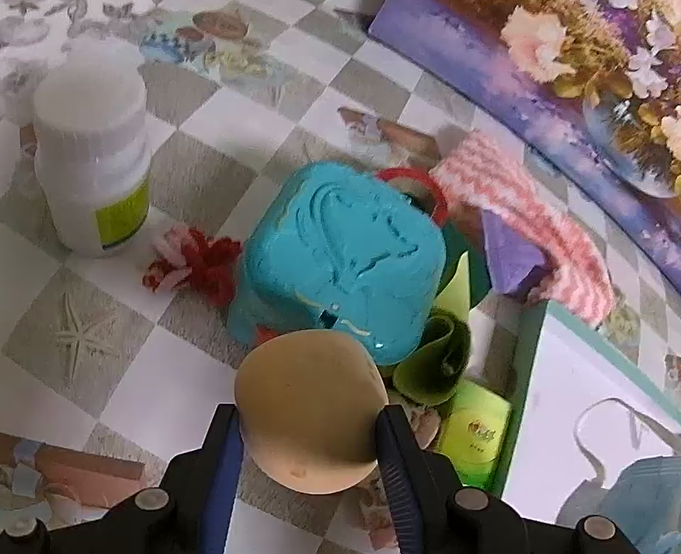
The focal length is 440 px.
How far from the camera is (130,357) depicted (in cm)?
20.7

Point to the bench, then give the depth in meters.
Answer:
[20,356], 0.182 meters

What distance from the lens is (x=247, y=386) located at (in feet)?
0.383

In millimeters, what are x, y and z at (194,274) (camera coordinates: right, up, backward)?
(-77, 2, -224)

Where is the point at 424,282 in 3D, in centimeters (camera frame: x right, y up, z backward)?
(3.6, -0.2, -18.9)

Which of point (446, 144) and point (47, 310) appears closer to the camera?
point (47, 310)

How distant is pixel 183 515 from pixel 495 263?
0.864 feet

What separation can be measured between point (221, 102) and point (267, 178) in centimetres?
7.7

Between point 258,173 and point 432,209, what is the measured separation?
0.117 metres

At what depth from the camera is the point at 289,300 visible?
16.5 centimetres

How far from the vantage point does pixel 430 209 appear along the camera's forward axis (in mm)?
278

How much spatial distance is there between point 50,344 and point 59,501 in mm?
82

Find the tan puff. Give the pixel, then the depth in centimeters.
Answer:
(307, 414), 11.3 centimeters

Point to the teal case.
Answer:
[344, 263]

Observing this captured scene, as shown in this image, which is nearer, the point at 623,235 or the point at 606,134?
the point at 606,134

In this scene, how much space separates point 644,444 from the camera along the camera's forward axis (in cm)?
33.3

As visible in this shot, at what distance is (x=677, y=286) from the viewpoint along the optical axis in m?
0.478

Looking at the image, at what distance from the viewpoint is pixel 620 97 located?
1.224 feet

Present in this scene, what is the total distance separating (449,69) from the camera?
416mm

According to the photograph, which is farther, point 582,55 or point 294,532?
point 582,55
